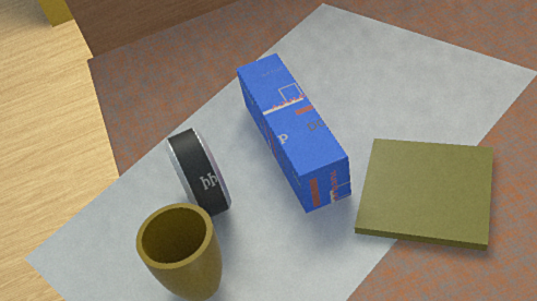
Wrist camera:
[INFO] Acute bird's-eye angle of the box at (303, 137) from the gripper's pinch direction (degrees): 70
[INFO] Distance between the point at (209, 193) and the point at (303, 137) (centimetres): 10.2
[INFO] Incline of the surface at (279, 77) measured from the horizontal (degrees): 0
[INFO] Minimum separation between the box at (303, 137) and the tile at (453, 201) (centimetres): 1.1
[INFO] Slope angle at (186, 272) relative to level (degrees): 89
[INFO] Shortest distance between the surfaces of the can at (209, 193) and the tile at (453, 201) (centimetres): 11.4
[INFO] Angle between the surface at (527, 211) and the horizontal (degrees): 0
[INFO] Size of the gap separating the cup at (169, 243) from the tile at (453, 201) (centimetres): 12.1
